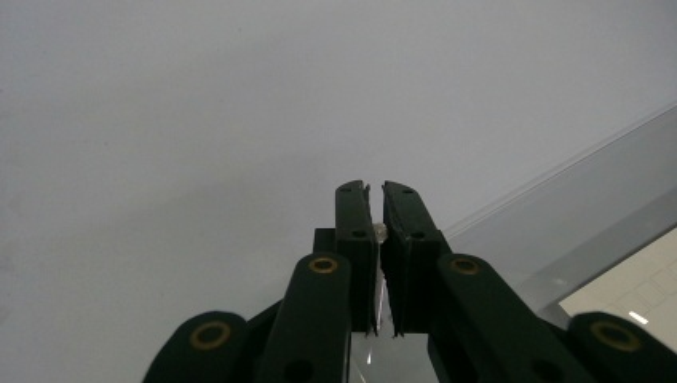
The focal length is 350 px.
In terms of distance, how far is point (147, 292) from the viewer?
0.137 metres

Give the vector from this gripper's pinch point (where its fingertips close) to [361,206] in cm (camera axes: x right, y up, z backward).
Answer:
(-0.3, 0.3, 1.9)

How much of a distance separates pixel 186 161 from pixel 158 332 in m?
0.073

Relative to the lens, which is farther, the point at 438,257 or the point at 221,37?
the point at 221,37

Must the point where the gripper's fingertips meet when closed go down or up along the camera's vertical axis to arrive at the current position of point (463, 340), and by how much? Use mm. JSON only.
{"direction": "down", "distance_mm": 19}

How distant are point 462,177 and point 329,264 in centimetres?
11.9

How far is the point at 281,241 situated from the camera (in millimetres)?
151

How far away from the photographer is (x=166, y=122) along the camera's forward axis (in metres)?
0.165

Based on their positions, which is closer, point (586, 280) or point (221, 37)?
point (586, 280)

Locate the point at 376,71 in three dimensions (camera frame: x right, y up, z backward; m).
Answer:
(0.021, 0.067, -0.192)

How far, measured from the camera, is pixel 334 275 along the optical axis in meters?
0.071

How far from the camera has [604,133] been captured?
0.641 feet

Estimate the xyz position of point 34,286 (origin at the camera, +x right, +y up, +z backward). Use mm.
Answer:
(-118, -37, -133)

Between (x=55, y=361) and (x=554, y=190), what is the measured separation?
9.02 inches

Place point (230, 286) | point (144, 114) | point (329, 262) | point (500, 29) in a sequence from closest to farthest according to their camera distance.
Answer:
point (329, 262)
point (230, 286)
point (144, 114)
point (500, 29)

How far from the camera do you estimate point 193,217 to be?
0.150 m

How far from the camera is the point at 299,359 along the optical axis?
0.165ft

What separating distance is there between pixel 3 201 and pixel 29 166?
1.7 centimetres

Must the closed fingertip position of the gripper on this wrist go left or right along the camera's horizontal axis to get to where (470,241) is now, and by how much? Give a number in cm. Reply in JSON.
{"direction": "right", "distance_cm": 5.2}

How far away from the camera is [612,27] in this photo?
230mm

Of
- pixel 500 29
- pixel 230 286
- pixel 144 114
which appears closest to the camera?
pixel 230 286

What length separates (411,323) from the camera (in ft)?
0.264

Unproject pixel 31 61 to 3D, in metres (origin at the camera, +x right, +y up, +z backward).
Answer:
(-0.151, 0.064, -0.169)

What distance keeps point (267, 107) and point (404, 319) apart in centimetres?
13.0

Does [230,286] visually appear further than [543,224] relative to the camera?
No

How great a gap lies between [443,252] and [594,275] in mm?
132

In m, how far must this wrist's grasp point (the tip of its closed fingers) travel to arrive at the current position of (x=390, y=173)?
0.061
